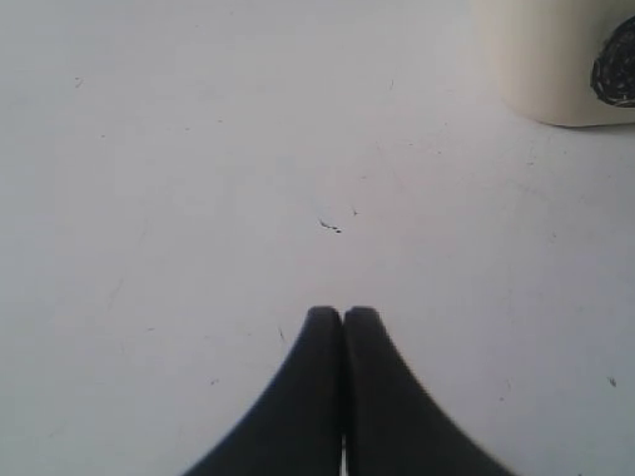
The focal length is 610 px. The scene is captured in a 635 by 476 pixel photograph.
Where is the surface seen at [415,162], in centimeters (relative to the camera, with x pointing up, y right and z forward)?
(4.5, 5.9, 36.5)

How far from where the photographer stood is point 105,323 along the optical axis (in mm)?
308

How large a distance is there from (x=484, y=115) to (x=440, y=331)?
16.8cm

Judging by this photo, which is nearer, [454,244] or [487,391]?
[487,391]

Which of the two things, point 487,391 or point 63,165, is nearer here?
point 487,391

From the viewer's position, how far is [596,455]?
0.239 m

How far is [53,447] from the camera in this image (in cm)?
26.6

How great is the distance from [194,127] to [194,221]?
0.300 ft

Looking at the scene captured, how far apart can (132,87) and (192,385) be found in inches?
10.43

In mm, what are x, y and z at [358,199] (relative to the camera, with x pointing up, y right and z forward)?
(22, 24, 349)

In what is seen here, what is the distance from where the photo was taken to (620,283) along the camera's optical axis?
291mm

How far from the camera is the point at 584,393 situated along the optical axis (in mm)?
256

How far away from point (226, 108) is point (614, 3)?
0.249 m

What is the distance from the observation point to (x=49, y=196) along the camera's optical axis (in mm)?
380

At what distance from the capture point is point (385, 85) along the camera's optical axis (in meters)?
0.423

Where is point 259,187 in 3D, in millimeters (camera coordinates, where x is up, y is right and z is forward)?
(30, -34, 365)

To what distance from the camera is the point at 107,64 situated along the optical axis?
0.484m

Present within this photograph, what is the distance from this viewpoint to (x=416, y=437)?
0.076 metres

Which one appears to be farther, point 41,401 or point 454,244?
point 454,244

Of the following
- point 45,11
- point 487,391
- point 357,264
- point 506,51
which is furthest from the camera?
point 45,11

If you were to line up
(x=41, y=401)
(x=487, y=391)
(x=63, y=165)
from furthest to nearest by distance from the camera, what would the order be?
(x=63, y=165)
(x=41, y=401)
(x=487, y=391)

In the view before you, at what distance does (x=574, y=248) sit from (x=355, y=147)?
14.2cm

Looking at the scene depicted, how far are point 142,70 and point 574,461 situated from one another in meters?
0.391
